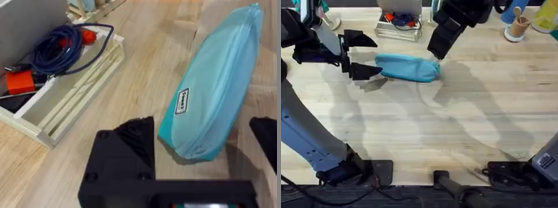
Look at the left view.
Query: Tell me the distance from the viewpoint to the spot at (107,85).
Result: 32.6 cm
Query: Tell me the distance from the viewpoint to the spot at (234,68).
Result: 20.7 cm
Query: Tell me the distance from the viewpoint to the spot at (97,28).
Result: 33.7 cm
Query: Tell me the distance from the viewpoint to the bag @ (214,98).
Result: 19.4 cm
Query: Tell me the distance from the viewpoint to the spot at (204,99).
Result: 20.7 cm
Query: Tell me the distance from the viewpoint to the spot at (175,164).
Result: 25.2 cm
